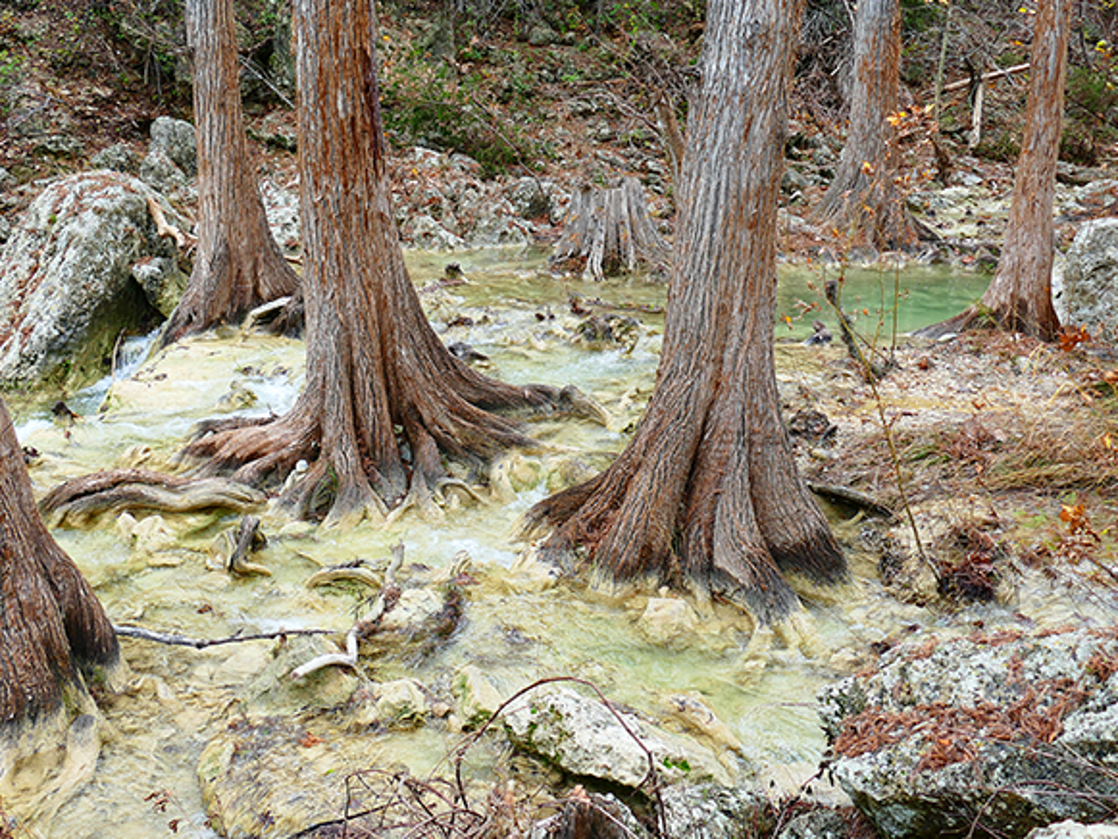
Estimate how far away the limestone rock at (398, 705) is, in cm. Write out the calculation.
Opposite edges: (374, 701), (428, 701)
Actual size ≈ 23.2 cm
Size in pixels = 428 - 374 = 54 px
Focal length ≈ 850 px
Distance = focal length * actual size / size in pixels = 850 * 23.2 / 54 = 365.2 cm
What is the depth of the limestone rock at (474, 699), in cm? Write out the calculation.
Opposite edges: (457, 672), (489, 718)
Actual size ≈ 24.0 cm
Size in pixels = sqrt((489 - 457)^2 + (718 - 672)^2) = 56 px
Distance = focal length * actual size / size in pixels = 850 * 24.0 / 56 = 364.3 cm
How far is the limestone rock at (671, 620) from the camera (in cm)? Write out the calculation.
Opposite edges: (636, 622), (699, 621)
Actual size ≈ 31.1 cm
Size in pixels = sqrt((699 - 636)^2 + (622 - 621)^2) = 63 px
Distance = focal length * actual size / size in pixels = 850 * 31.1 / 63 = 419.6 cm
